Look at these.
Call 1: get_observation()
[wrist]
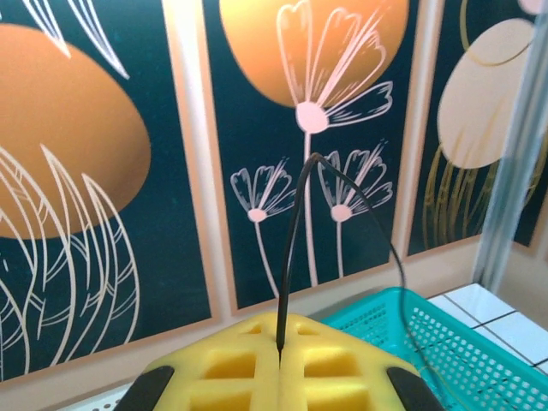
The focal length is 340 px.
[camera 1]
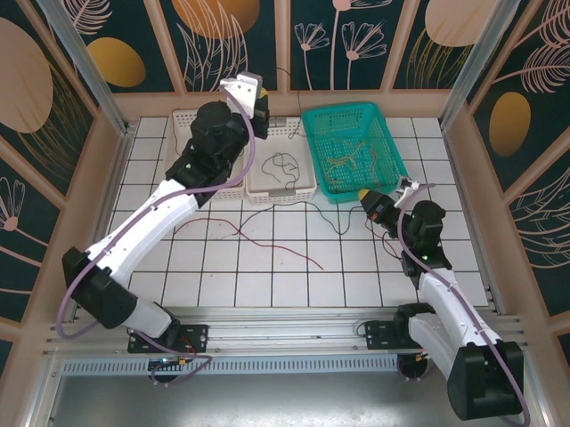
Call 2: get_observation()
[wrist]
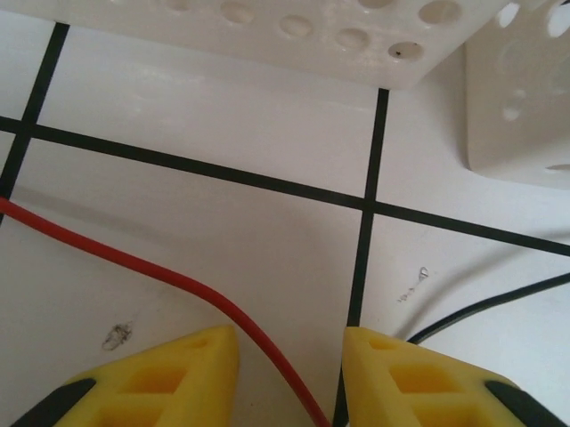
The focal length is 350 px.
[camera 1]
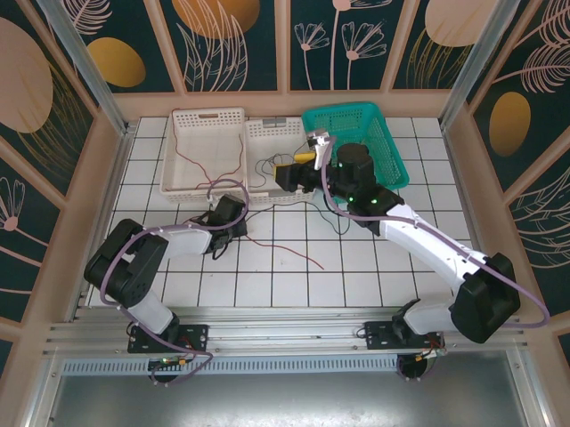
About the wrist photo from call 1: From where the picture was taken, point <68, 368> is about 0.481 m away.
